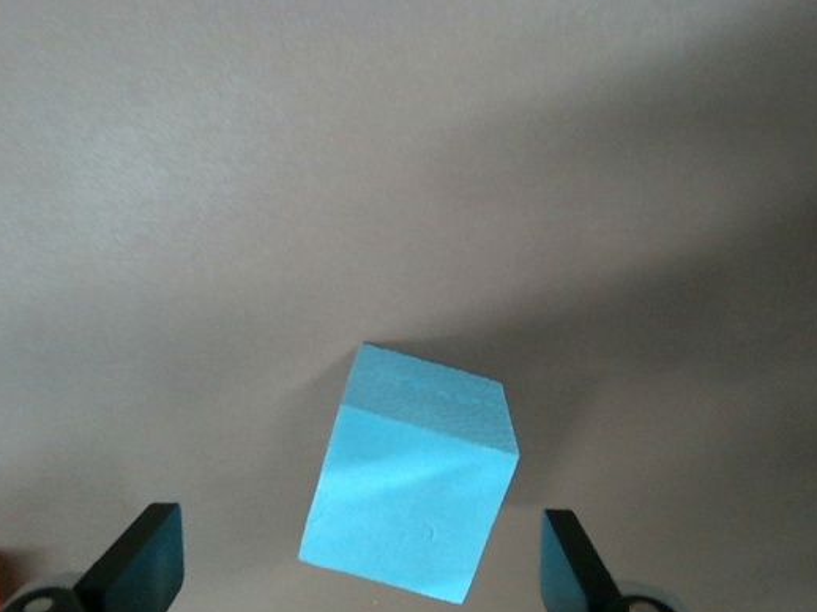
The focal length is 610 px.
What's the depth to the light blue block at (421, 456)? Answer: ~19.3cm
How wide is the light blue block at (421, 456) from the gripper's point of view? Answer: ~5.8cm
